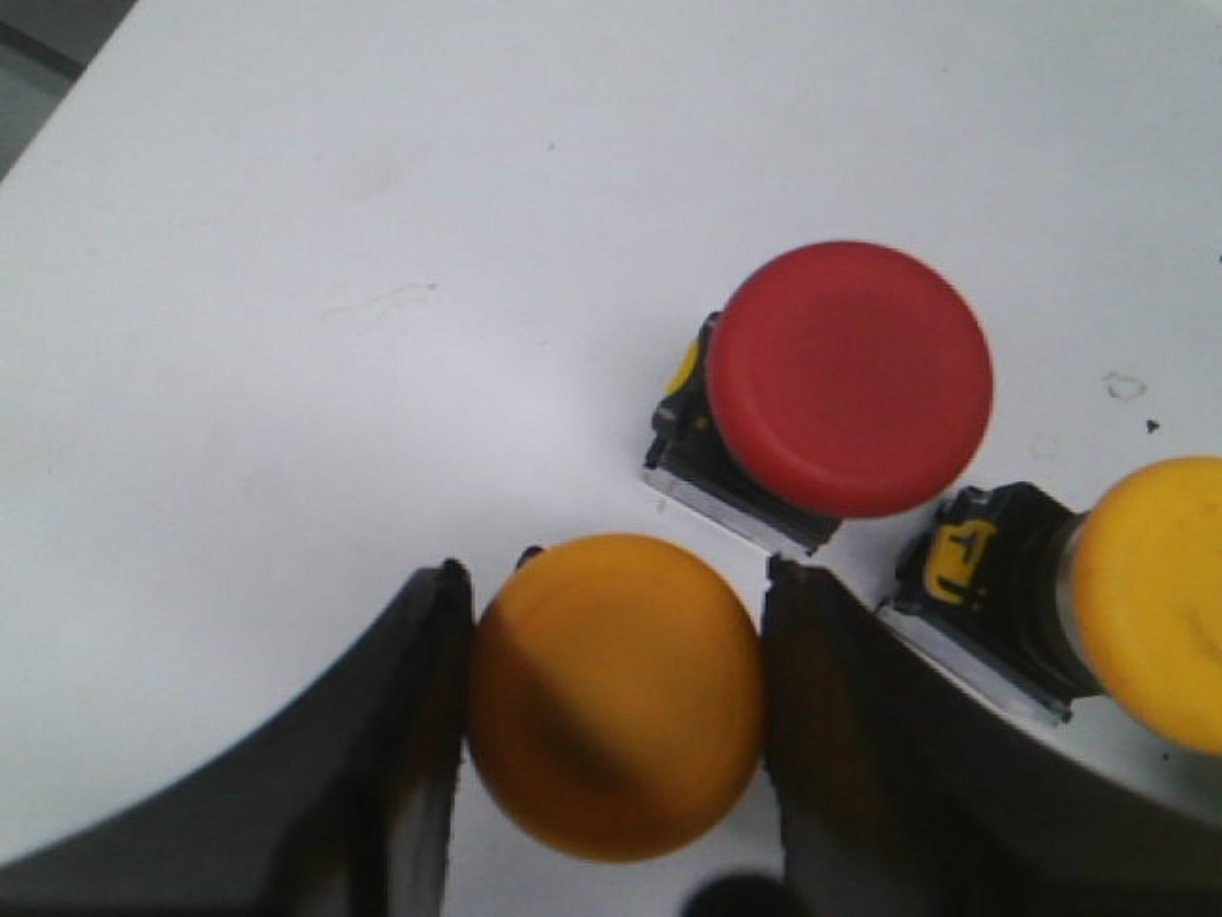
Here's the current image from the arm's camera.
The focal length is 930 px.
Does the yellow button near (617, 705) have a width larger than 5 cm?
no
Estimate depth: the yellow button near (617, 705).
11.2 cm
